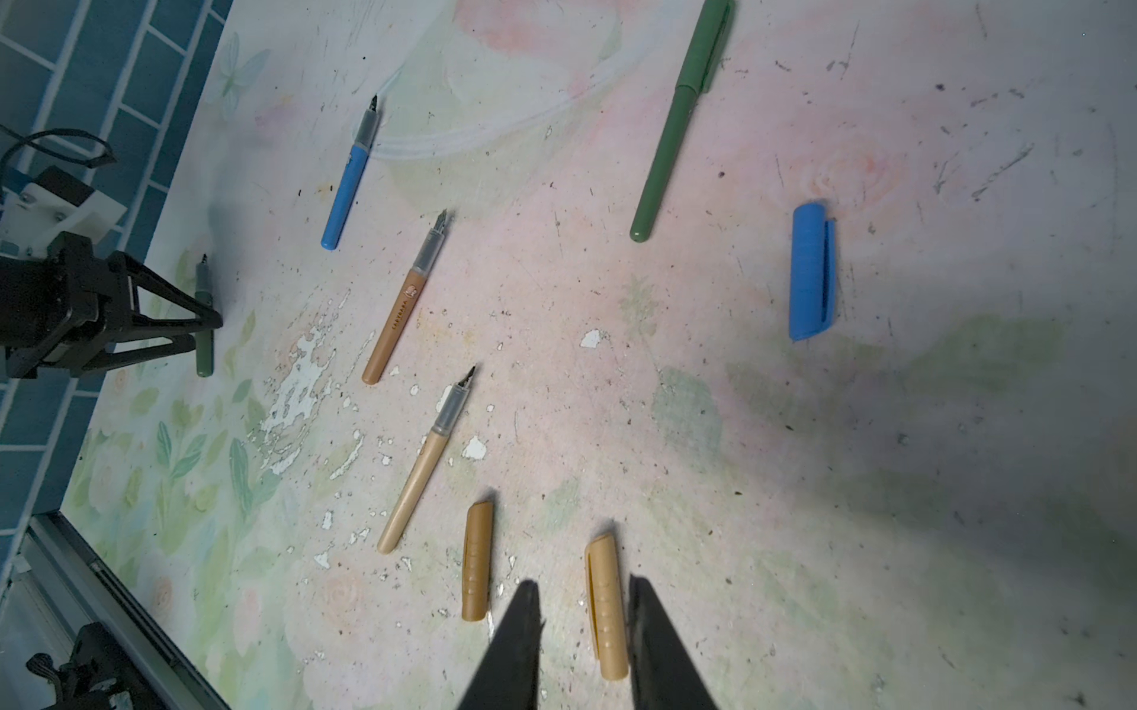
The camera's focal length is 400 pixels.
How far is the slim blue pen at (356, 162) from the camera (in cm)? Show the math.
True size ≈ 12.4 cm
Edge pixels: (327, 250), (378, 99)
Size in the image = √((378 - 327)² + (250 - 99)²) = 159 px
Depth = focal length · true size / size in the image = 400 · 12.4 / 159 = 31.2 cm
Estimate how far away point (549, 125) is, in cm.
26.2
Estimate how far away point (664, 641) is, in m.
0.073
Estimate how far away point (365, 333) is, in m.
0.298
